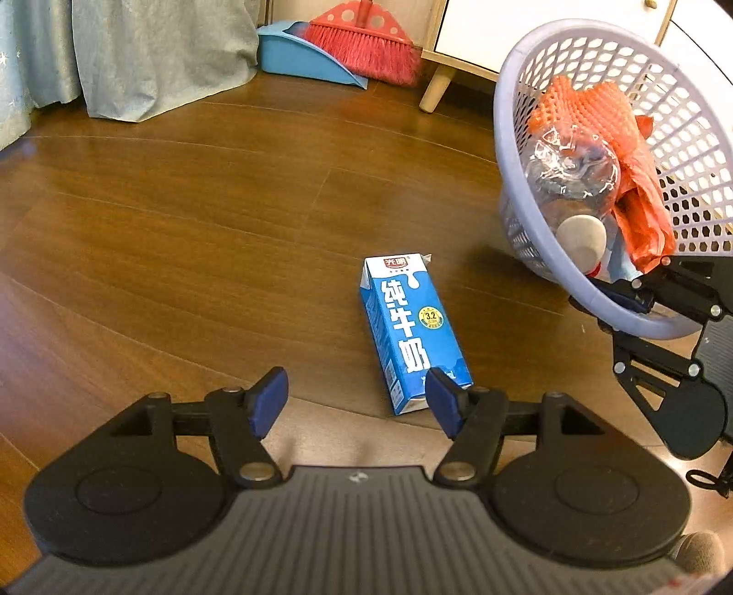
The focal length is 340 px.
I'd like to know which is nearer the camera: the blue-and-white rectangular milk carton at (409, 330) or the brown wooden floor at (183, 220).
blue-and-white rectangular milk carton
